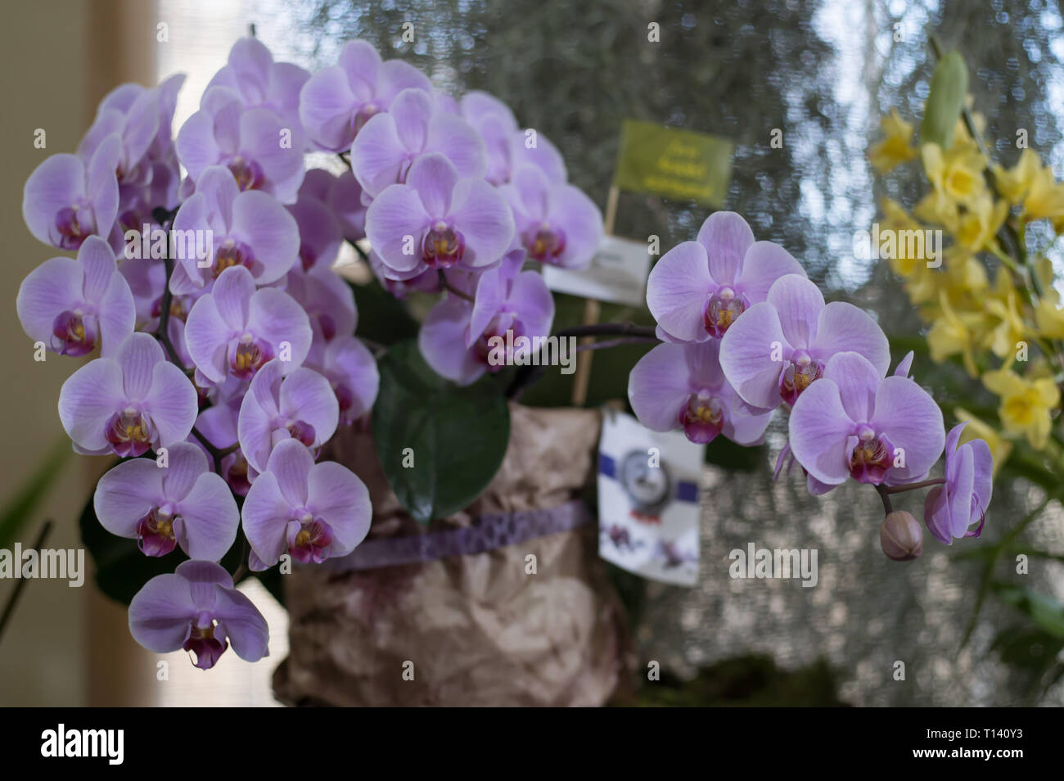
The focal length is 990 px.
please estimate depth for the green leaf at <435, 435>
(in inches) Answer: 20.6 inches
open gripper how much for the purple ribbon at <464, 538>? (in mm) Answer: 16 millimeters
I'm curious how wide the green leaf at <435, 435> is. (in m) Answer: 0.073 meters
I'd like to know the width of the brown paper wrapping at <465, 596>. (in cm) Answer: 17.9 centimeters
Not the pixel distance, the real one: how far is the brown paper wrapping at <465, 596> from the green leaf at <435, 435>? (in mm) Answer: 100 millimeters
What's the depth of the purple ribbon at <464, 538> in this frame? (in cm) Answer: 55.9 centimeters
